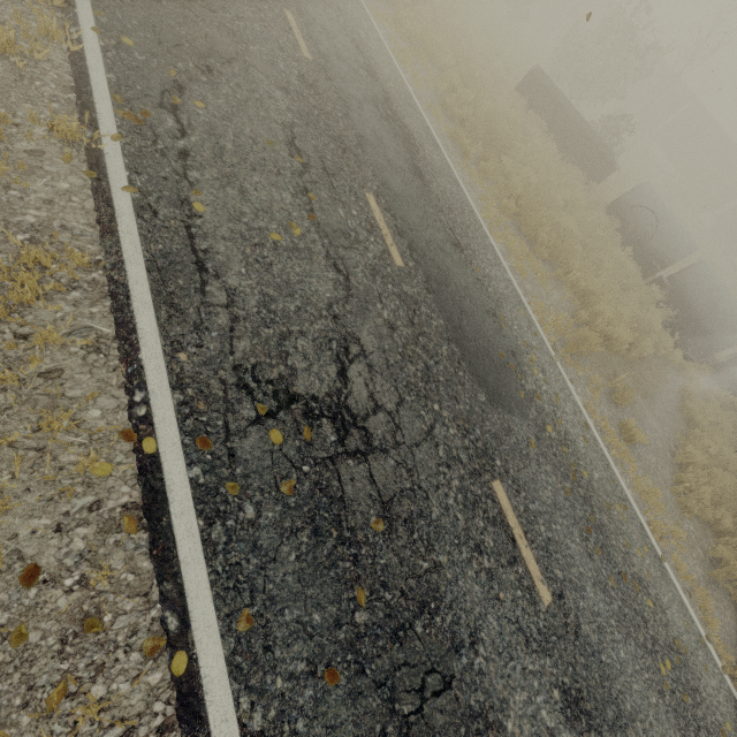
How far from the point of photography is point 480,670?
11.9 feet

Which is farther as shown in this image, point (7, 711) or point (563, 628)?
point (563, 628)

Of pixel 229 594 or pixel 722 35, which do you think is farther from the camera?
pixel 722 35

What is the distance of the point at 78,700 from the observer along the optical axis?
7.74 feet

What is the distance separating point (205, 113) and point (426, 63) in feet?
34.0

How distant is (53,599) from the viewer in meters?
2.49

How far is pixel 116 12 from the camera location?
5.05 meters

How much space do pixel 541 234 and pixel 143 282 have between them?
33.2 ft

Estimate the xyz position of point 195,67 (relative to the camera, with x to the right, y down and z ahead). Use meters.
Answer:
(-2.52, -4.38, 5.36)

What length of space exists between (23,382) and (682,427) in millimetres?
14602

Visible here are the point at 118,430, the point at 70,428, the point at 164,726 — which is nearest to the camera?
the point at 164,726

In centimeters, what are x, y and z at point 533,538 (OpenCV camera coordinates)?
(216, 222, 482)

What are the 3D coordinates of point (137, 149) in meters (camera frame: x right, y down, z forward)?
(-2.67, -2.53, 4.25)

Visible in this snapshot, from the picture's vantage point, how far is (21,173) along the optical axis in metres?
3.59

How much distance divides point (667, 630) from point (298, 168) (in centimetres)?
897

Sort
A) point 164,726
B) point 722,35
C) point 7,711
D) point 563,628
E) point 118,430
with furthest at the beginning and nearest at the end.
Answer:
point 722,35 > point 563,628 > point 118,430 > point 164,726 > point 7,711

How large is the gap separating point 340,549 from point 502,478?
2605 millimetres

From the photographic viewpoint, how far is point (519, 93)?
16000 mm

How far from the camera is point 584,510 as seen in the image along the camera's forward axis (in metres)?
5.74

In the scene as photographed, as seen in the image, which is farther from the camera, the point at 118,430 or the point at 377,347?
the point at 377,347

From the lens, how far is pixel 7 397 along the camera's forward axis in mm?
2818

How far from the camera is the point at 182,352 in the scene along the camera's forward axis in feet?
11.5
